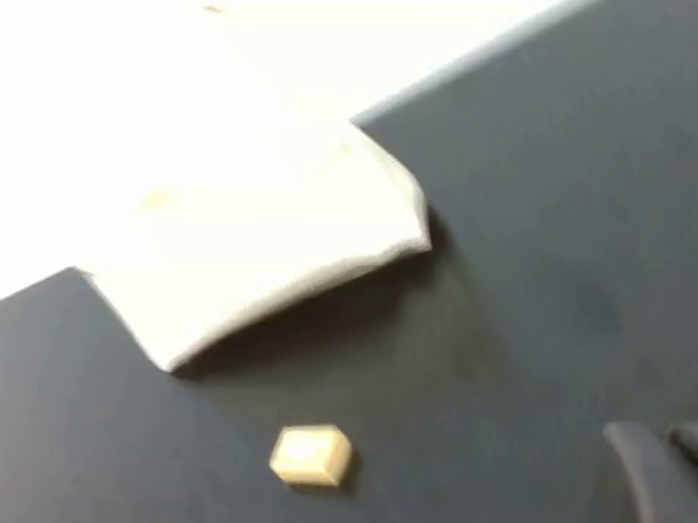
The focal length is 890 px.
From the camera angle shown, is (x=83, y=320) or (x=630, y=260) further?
(x=83, y=320)

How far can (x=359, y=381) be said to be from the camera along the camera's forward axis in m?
0.40

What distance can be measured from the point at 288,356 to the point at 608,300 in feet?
0.49

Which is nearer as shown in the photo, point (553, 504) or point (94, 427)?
point (553, 504)

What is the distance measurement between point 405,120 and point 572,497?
0.879 ft

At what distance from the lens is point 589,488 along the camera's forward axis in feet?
1.03

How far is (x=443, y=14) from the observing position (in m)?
0.61

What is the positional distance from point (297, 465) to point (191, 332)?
11.5cm

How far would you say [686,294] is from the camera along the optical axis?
354mm

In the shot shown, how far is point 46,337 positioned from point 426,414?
28.3cm

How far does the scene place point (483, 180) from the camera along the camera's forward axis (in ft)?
1.49

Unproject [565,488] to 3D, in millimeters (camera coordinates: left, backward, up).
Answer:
(-75, -322, -79)

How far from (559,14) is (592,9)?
0.069 feet

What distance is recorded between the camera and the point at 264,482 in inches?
15.02

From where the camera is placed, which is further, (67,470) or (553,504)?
(67,470)

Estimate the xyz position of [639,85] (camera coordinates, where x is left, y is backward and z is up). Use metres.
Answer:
(-0.141, -0.445, 0.086)

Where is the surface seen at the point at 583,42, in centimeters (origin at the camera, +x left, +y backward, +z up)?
(-12.6, -49.2, 11.9)

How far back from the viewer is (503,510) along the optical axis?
32.3 cm

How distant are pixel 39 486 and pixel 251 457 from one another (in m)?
0.13

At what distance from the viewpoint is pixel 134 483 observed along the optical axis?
417mm

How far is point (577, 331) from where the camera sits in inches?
14.40
